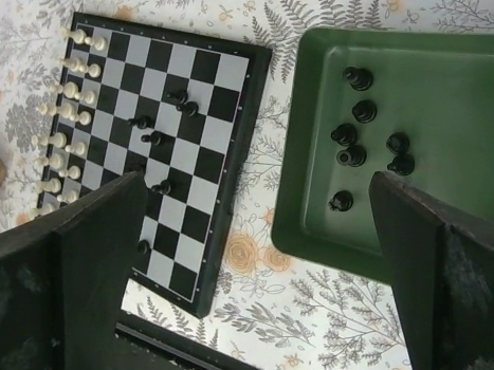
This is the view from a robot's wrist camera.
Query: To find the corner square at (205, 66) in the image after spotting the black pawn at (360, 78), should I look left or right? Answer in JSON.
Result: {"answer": "left"}
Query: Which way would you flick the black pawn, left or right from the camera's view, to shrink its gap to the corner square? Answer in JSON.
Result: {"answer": "left"}
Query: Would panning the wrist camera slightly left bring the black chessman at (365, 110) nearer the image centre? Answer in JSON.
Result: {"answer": "no"}
